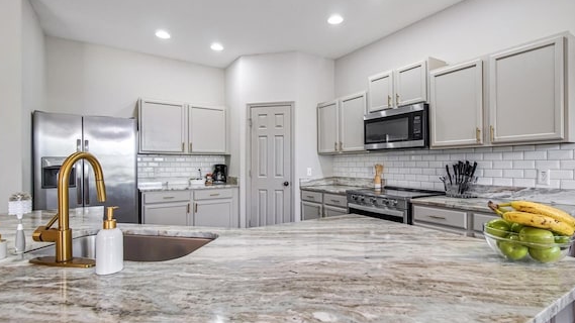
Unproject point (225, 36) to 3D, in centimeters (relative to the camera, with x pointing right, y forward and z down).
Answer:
(-79, 384, -159)

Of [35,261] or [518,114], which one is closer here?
[35,261]

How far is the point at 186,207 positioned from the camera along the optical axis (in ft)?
13.1

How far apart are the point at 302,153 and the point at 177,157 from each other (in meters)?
1.93

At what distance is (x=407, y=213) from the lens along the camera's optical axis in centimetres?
274

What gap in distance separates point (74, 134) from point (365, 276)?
11.6ft

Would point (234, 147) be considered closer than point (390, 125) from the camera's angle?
No

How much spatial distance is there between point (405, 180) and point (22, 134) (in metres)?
3.96

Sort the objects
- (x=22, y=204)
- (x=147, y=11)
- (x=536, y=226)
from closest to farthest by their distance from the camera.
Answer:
(x=536, y=226) → (x=22, y=204) → (x=147, y=11)

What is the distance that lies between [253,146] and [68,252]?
348cm

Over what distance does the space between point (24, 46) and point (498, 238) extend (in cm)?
387

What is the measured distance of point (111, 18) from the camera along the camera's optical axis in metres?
3.33

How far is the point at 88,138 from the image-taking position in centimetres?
330

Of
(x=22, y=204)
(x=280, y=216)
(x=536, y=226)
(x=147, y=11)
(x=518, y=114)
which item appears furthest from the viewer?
(x=280, y=216)

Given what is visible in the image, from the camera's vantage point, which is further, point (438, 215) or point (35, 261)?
point (438, 215)

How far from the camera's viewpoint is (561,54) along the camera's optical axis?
6.84 ft

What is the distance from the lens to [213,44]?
408cm

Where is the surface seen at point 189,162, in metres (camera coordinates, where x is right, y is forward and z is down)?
(-1.55, 4.68, 0.01)

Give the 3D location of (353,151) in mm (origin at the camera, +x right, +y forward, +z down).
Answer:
(849, 3888, -121)

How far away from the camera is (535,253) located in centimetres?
90

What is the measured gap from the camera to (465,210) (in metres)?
2.34

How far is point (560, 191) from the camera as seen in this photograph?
2.32m

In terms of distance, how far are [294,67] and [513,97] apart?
267 centimetres
